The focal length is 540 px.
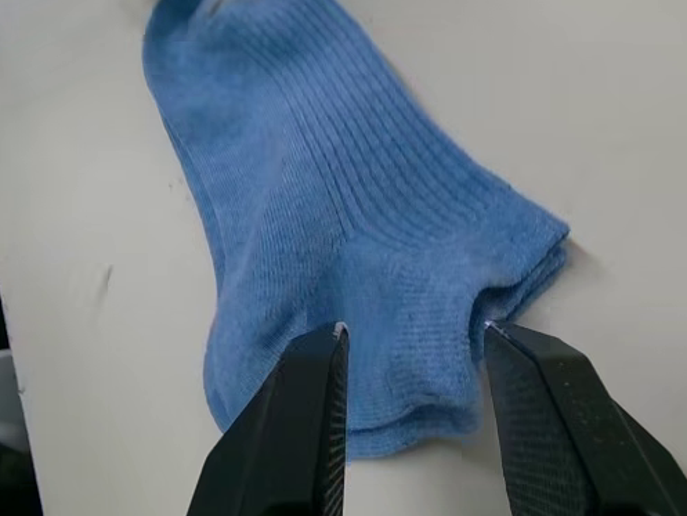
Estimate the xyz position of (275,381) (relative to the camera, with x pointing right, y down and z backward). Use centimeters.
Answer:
(-0.9, 1.7, -7.3)

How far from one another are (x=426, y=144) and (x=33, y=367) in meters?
0.16

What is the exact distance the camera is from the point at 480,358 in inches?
4.49

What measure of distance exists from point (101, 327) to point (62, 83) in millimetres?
152

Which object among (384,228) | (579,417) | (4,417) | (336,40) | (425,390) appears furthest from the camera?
(4,417)

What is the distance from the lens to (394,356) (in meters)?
0.12

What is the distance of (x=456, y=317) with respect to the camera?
0.376ft

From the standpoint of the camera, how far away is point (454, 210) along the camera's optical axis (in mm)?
147

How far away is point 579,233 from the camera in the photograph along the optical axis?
0.455 feet

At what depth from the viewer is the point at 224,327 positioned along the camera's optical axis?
150 mm

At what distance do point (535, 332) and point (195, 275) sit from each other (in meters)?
0.13

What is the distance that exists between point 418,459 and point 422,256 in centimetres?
4.9

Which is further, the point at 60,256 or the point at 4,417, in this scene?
the point at 4,417

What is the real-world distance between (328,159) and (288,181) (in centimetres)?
1.4

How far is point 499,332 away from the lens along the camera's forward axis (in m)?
0.09

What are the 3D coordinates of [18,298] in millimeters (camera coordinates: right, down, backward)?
(-127, 16, -217)

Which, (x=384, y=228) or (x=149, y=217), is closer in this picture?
(x=384, y=228)

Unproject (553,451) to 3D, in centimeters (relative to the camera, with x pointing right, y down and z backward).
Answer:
(2.6, 2.4, -6.4)

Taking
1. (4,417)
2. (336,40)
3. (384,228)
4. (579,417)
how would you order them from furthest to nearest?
(4,417) > (336,40) > (384,228) > (579,417)

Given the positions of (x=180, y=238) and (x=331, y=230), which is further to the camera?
(x=180, y=238)

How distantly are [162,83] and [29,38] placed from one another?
0.482 ft

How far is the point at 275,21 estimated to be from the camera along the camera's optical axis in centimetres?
20.2

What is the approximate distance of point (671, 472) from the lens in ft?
0.19
